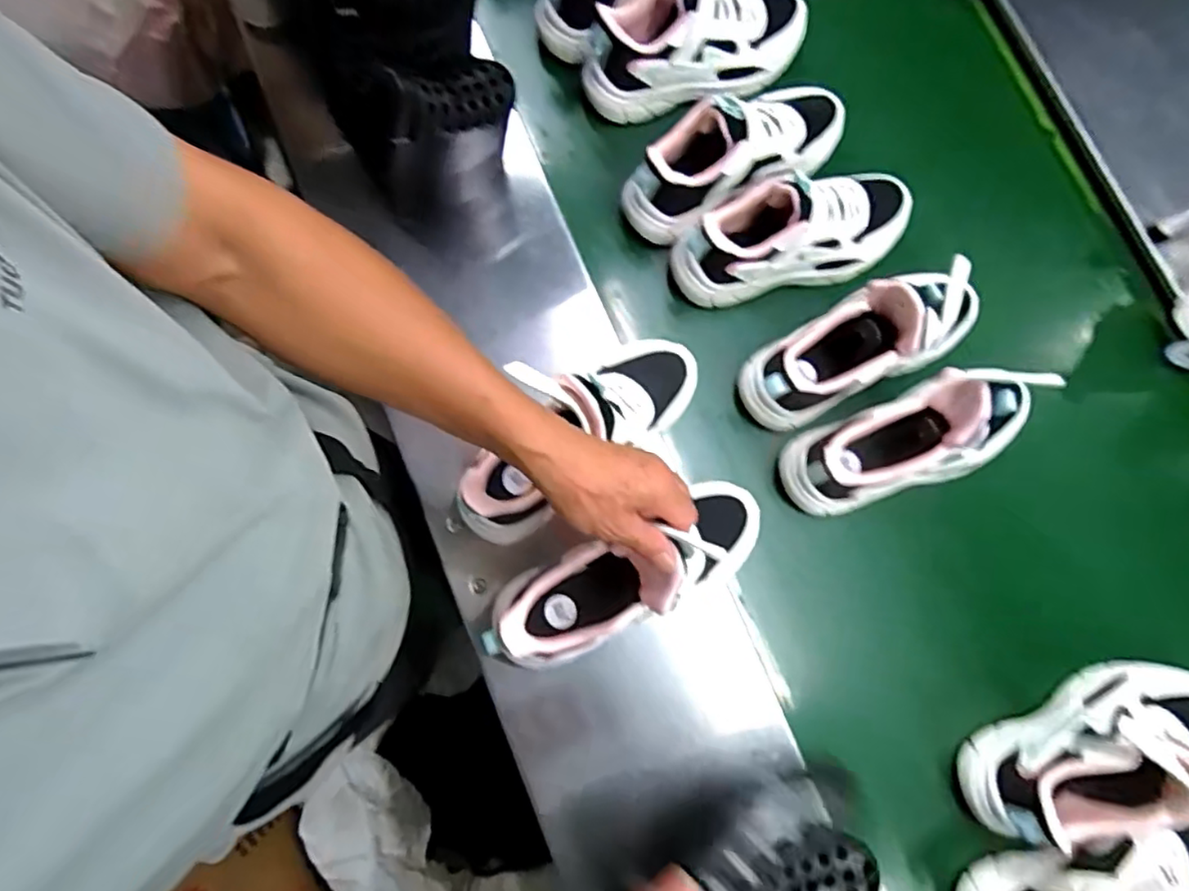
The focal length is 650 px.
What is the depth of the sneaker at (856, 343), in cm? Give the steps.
Opposite edges: (738, 401), (973, 287)
Physical span across the line of sight ≈ 24.5 cm
Span in the image = √((973 - 738)² + (401 - 287)²) = 261 px
Depth = focal length · physical span / span in the image = 650 · 24.5 / 261 = 61.0 cm
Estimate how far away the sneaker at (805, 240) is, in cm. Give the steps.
Opposite edges: (668, 260), (913, 207)
Physical span across the line of sight ≈ 24.9 cm
Span in the image = √((913 - 668)² + (260 - 207)²) = 251 px
Depth = focal length · physical span / span in the image = 650 · 24.9 / 251 = 64.5 cm
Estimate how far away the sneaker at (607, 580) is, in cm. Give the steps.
Opposite edges: (484, 650), (758, 507)
Physical span across the line of sight ≈ 24.9 cm
Span in the image = √((758 - 484)² + (650 - 507)²) = 309 px
Depth = focal length · physical span / span in the image = 650 · 24.9 / 309 = 52.4 cm
